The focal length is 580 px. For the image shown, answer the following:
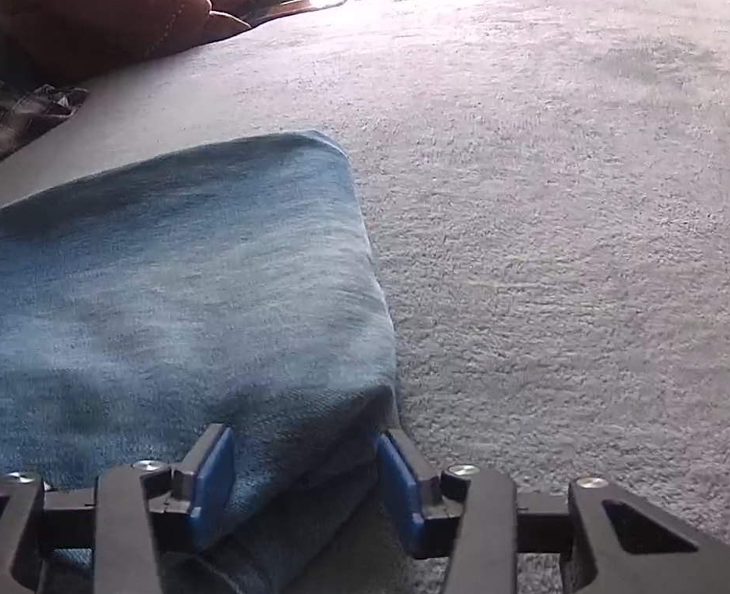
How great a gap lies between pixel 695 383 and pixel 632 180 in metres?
0.145

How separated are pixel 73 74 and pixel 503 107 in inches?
25.16

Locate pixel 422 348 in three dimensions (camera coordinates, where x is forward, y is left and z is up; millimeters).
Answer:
(215, -21, -19)

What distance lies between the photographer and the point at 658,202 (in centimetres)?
26.9

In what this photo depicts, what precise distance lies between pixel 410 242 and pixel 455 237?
21mm

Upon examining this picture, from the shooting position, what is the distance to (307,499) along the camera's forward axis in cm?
13.7

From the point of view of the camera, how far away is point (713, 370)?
181 millimetres

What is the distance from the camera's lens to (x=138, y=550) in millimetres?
68

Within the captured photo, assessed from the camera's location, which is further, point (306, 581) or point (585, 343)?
point (585, 343)

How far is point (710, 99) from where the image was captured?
0.366 metres

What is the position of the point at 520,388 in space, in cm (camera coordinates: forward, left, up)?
(19.3, -5.3, -3.0)

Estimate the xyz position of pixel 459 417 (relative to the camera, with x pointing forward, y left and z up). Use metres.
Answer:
(0.188, -0.031, -0.039)

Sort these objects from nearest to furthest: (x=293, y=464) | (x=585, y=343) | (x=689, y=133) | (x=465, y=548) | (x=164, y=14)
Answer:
(x=465, y=548), (x=293, y=464), (x=585, y=343), (x=689, y=133), (x=164, y=14)

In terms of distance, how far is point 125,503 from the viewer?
0.261ft

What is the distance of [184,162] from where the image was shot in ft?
0.813

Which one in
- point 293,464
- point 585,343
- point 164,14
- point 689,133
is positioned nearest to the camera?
point 293,464

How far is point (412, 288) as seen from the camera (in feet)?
0.804

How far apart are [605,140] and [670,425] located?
21.6cm

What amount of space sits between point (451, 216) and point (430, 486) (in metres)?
0.204

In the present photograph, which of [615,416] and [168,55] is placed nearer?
[615,416]

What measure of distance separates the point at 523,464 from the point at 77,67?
2.642ft

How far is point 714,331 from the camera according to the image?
19.5cm
